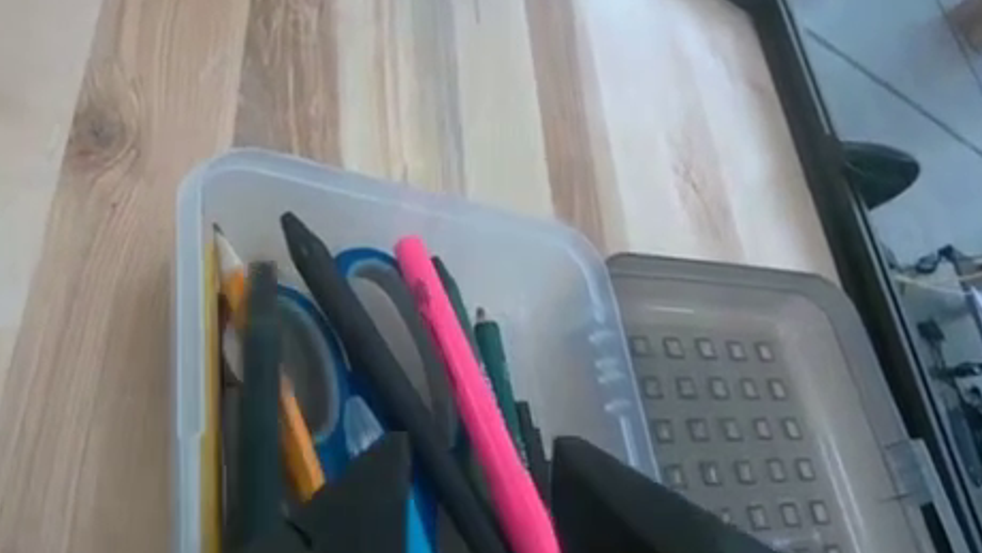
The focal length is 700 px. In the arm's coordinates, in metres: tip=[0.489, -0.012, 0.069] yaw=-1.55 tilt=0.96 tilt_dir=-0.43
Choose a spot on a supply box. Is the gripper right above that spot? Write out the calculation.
Supply box: at (575, 317)
Where the gripper would land: (284, 545)
Error right in the image ≈ 0.088 m
Error up in the image ≈ 0.079 m
Image right, in the arm's axes = (cos(yaw), sin(yaw)) = (cos(-1.55), sin(-1.55)) = (0.021, -1.000)
Image up, in the arm's axes = (-sin(yaw), cos(yaw)) = (1.000, 0.021)
Move = error right × image right + error up × image up = 0.088 × (0.021, -1.000) + 0.079 × (1.000, 0.021) = (0.081, -0.086) m
New position = tip + move = (0.489, -0.012) + (0.081, -0.086) = (0.570, -0.098) m
Distance to move = √(0.081² + (-0.086)²) = 0.118 m
Lined up (within 0.02 m)? 0.118 ≥ 0.02, so no
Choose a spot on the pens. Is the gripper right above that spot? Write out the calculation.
Pens: at (515, 483)
Where the gripper would land: (284, 545)
Error right in the image ≈ 0.050 m
Error up in the image ≈ 0.016 m
Image right, in the arm's axes = (cos(yaw), sin(yaw)) = (cos(-1.55), sin(-1.55)) = (0.021, -1.000)
Image up, in the arm's axes = (-sin(yaw), cos(yaw)) = (1.000, 0.021)
Move = error right × image right + error up × image up = 0.050 × (0.021, -1.000) + 0.016 × (1.000, 0.021) = (0.017, -0.050) m
New position = tip + move = (0.489, -0.012) + (0.017, -0.050) = (0.506, -0.062) m
Distance to move = √(0.017² + (-0.050)²) = 0.053 m
Lined up (within 0.02 m)? 0.053 ≥ 0.02, so no
